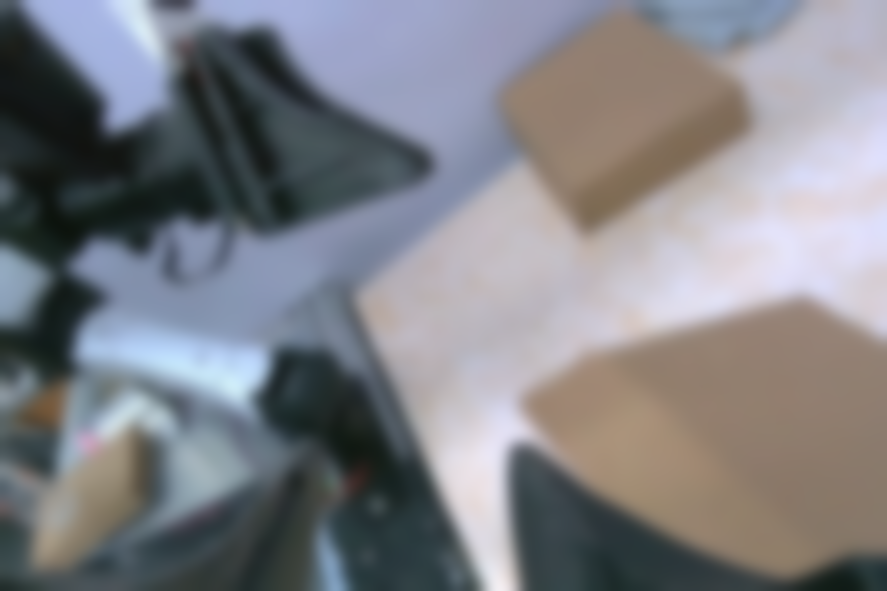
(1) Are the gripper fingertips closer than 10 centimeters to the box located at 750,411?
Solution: no
